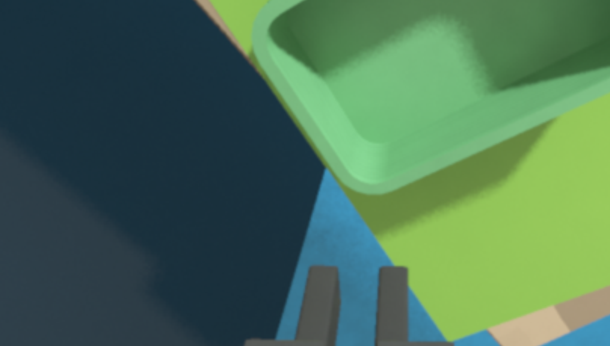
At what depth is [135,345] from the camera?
519 millimetres

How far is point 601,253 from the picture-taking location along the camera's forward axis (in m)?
0.31

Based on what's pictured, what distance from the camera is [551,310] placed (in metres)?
0.34

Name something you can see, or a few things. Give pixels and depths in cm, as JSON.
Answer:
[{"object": "tray", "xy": [467, 15], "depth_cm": 26.2}]

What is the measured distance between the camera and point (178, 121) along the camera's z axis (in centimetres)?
75.0

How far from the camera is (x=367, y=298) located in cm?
154.0

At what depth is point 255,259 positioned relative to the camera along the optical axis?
0.71m

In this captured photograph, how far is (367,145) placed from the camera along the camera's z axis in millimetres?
299

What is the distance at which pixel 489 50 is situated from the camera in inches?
10.52
